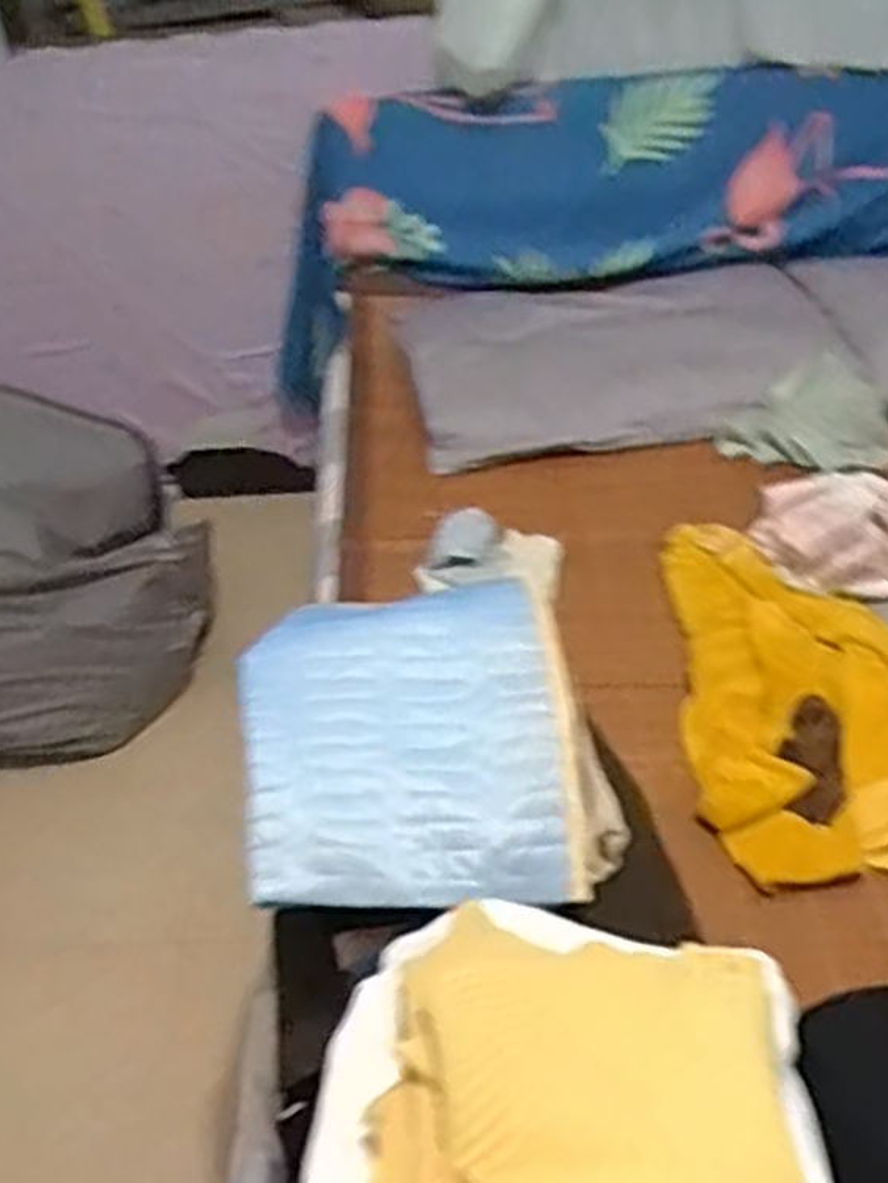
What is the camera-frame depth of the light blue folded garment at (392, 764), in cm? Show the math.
Edges: (242, 741), (574, 741)
Actual span across the line of sight ≈ 24.1 cm
Apparent span = 574 − 242 = 332 px
Focal length ≈ 1130 px
Distance from the camera = focal length × actual span ÷ apparent span = 1130 × 24.1 ÷ 332 = 82.0 cm
